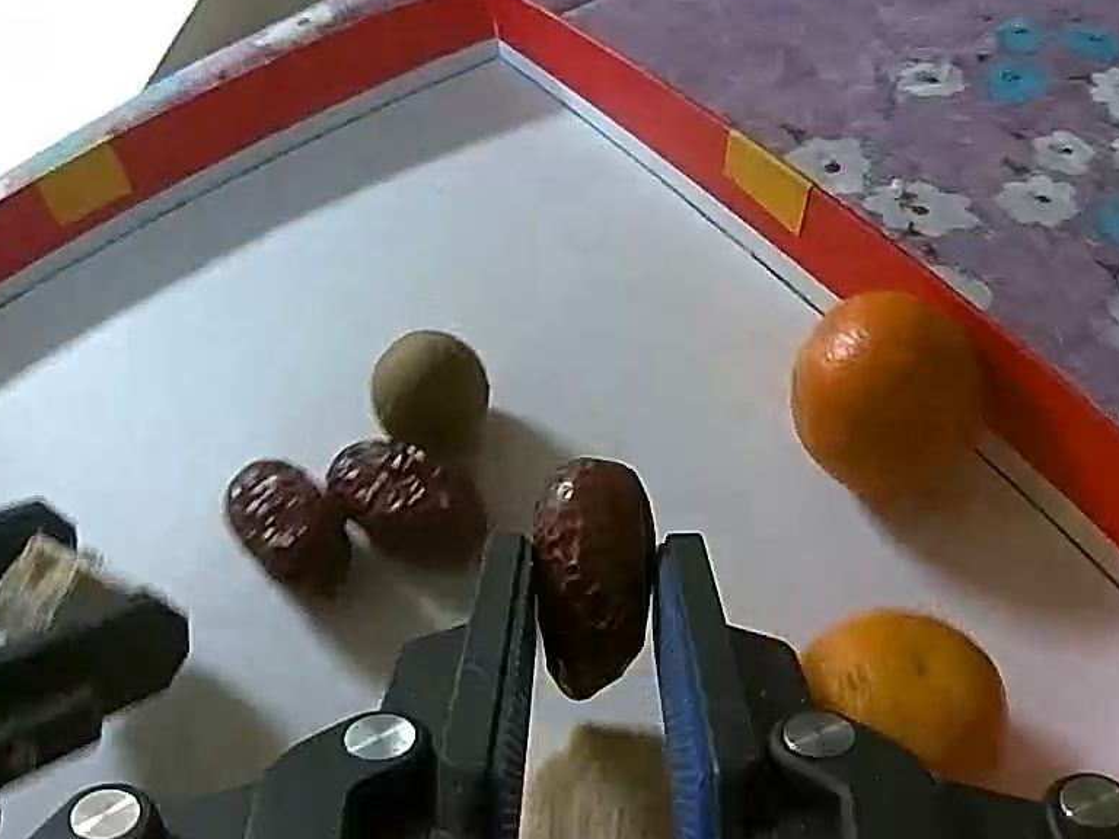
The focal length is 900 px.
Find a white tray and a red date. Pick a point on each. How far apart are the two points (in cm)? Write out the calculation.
White tray: at (162, 233), depth ≈ 23.3 cm
Red date: at (595, 573), depth ≈ 11.3 cm
Gap in the image plane ≈ 13.3 cm
Depth gap = 23.3 - 11.3 = 12.0 cm
Distance = √(gap in the image plane² + depth gap²) = √(13.3² + 12.0²) = 17.9 cm
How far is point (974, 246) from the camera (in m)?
0.201
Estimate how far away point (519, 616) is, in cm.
10.2
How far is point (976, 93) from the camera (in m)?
0.235
